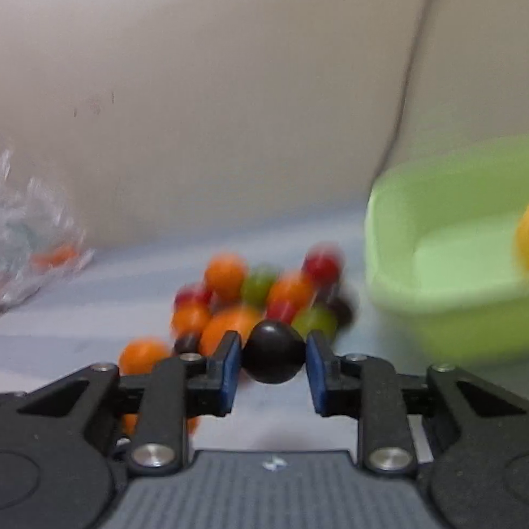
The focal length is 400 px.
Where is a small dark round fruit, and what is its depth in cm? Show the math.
Location: (273, 352)
Opposite edges: (260, 381), (288, 325)
Size in pixels = sqrt((288 - 260)**2 + (381 - 325)**2) = 63 px
Real size ~ 2.2 cm
Distance = focal length * real size / size in pixels = 400 * 2.2 / 63 = 14.0 cm
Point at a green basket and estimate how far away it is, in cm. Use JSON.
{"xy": [441, 265], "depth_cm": 22.8}
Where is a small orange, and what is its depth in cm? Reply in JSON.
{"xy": [225, 272], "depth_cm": 27.3}
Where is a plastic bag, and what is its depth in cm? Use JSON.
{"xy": [28, 245], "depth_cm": 54.8}
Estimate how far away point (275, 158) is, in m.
0.428
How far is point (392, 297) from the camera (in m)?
0.145
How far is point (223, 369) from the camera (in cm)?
10.1
